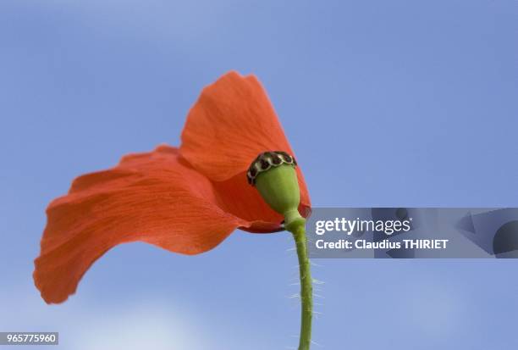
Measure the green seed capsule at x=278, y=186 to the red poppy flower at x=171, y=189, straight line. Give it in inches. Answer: 0.8 inches.
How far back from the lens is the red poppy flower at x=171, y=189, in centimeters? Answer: 19.4 centimeters.
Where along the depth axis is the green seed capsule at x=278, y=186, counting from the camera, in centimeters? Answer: 19.2 centimeters.
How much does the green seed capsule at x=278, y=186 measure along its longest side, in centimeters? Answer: 1.5 centimeters.
